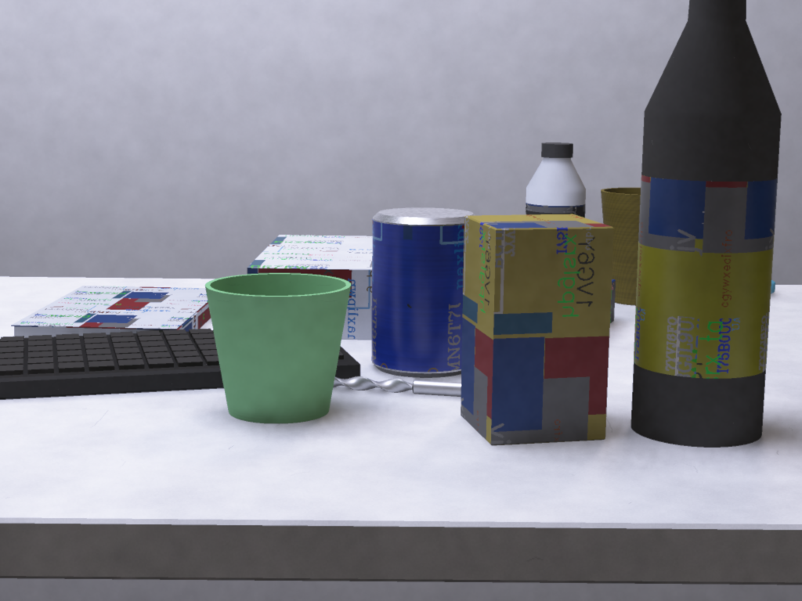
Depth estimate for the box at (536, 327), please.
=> 29.1 inches
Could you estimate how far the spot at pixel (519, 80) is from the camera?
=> 63.7 inches
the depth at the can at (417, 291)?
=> 35.2 inches
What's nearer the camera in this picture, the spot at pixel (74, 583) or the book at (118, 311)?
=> the book at (118, 311)
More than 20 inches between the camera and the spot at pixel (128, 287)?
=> yes
